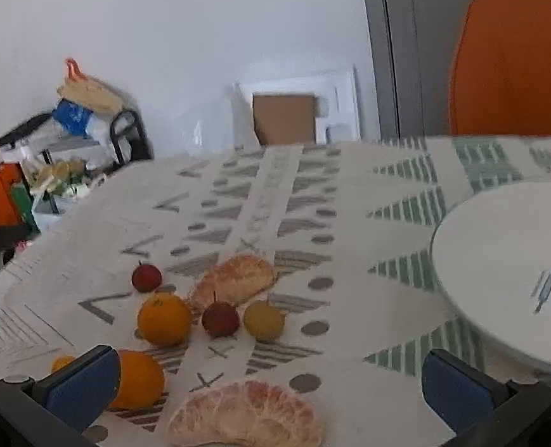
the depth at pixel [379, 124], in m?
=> 1.747m
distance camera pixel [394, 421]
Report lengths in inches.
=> 9.3in
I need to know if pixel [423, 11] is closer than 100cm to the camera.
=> no
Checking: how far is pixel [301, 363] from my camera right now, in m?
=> 0.286m
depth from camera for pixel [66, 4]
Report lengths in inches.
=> 68.6in
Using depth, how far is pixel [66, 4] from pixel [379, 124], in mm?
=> 1409mm
